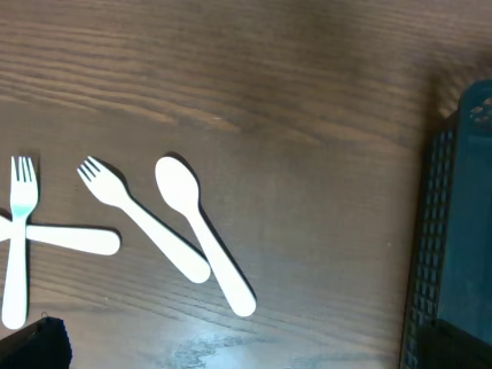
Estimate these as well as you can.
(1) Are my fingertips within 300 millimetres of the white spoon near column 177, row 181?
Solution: yes
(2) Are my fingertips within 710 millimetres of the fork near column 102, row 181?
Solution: yes
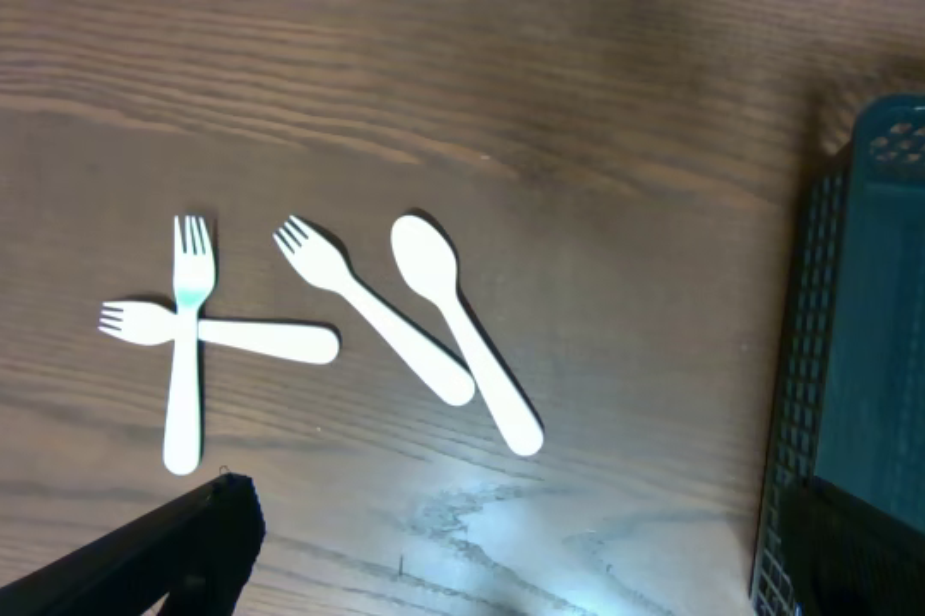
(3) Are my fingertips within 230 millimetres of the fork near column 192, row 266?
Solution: no
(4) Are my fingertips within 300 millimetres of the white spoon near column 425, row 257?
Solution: yes
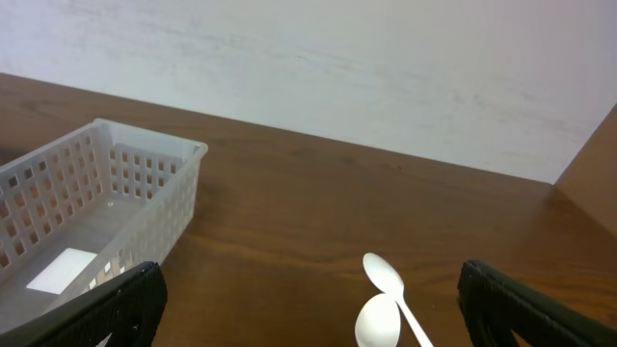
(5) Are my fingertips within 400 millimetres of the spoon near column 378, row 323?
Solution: yes
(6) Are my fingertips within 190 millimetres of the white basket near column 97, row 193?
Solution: no
